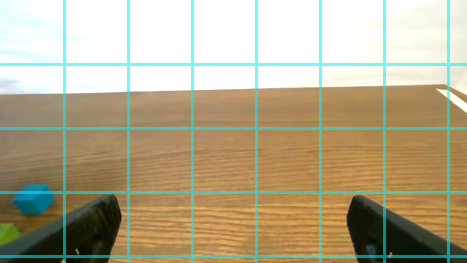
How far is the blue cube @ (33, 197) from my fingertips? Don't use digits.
thirty-two centimetres
